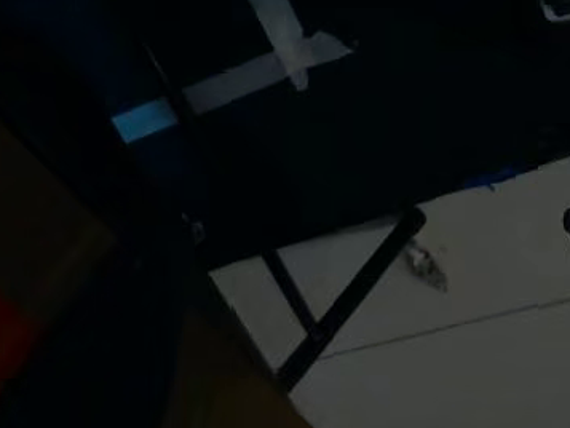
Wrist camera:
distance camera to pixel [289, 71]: 61.9 cm.
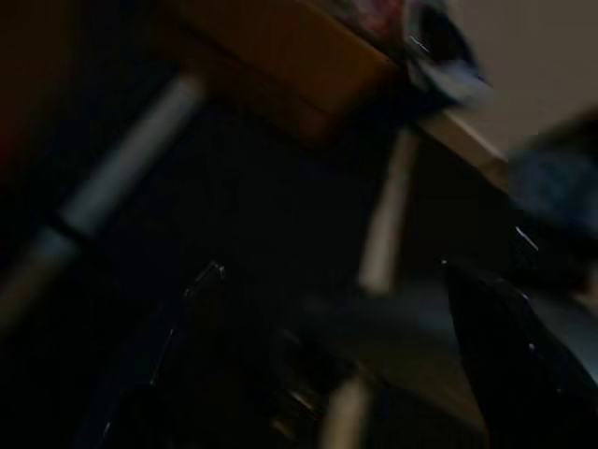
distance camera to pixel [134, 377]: 6.8 cm.
